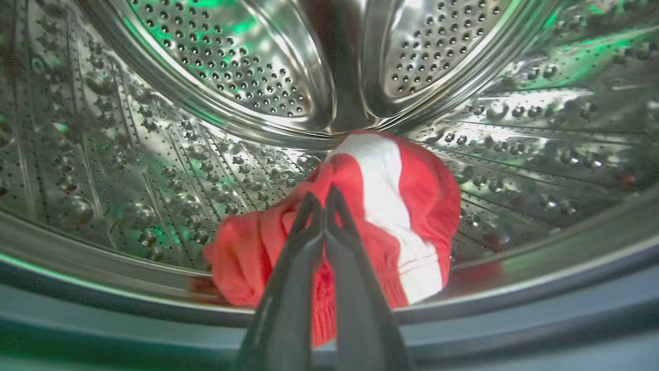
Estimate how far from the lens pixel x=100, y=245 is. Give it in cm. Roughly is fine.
13cm.

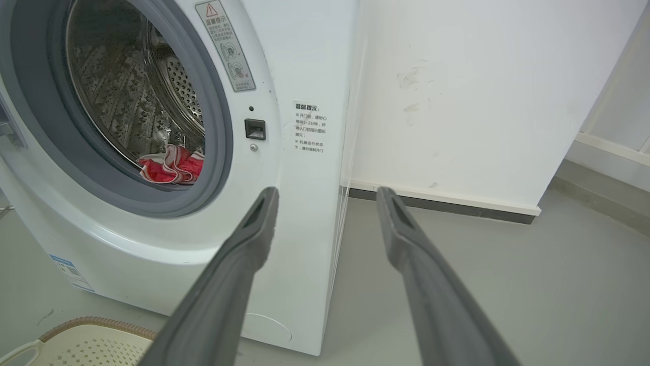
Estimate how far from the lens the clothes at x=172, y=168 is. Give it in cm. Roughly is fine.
45cm.

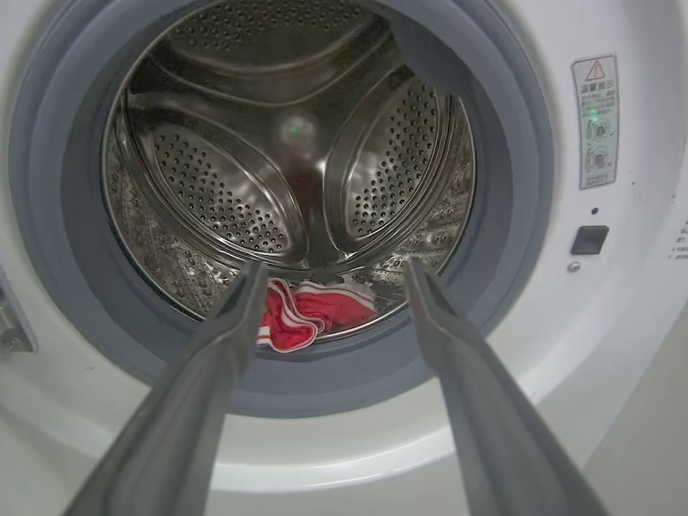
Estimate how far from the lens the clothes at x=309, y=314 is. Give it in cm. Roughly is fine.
38cm.

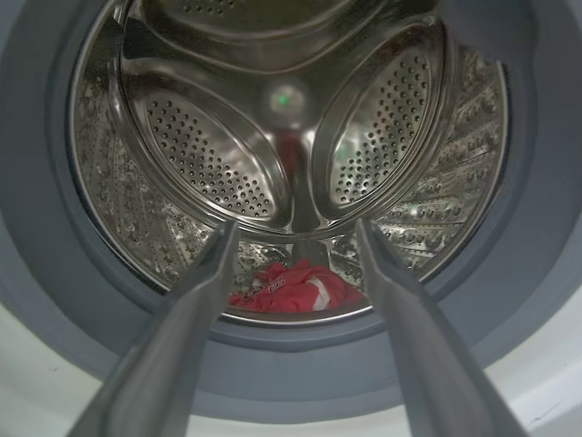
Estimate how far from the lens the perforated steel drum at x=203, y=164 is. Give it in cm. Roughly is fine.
55cm.

